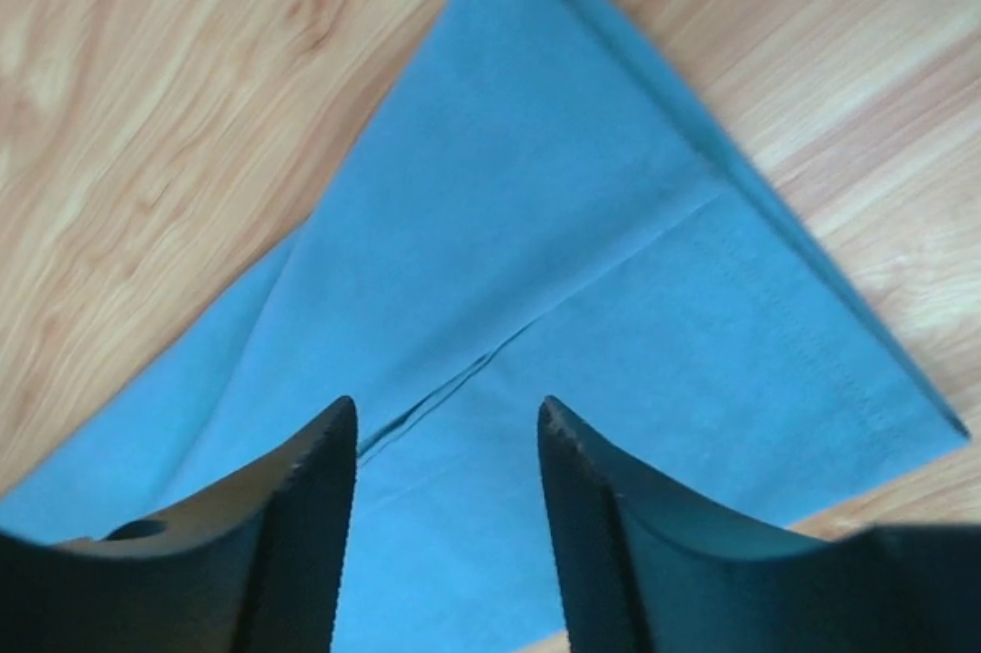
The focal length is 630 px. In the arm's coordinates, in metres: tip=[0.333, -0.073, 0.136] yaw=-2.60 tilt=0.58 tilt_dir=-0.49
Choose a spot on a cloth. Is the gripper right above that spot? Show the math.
Cloth: at (541, 225)
Where the gripper would land: (542, 274)
Error right in the image ≈ -0.001 m
Error up in the image ≈ 0.019 m
Image right, in the arm's axes = (cos(yaw), sin(yaw)) = (cos(-2.60), sin(-2.60)) = (-0.857, -0.516)
Image up, in the arm's axes = (-sin(yaw), cos(yaw)) = (0.516, -0.857)
Move = error right · image right + error up · image up = -0.001 · (-0.857, -0.516) + 0.019 · (0.516, -0.857) = (0.011, -0.016) m
New position = tip + move = (0.333, -0.073) + (0.011, -0.016) = (0.344, -0.089) m
Distance to move = √(0.011² + (-0.016)²) = 0.019 m
Lined up (within 0.02 m)? 0.019 < 0.02, so yes
